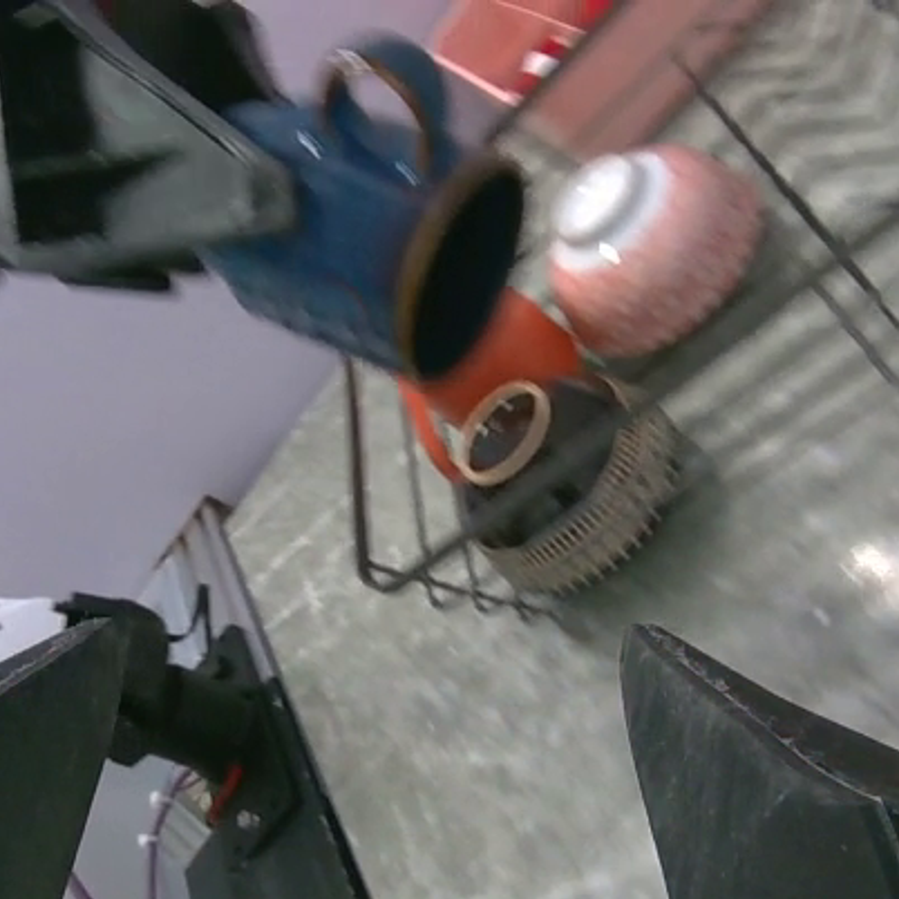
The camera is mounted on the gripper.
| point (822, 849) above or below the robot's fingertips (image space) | Below. |
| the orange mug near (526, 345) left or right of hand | Right. |
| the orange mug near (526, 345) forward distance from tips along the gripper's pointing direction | 289 mm. |
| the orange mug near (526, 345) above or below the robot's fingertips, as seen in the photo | Above. |
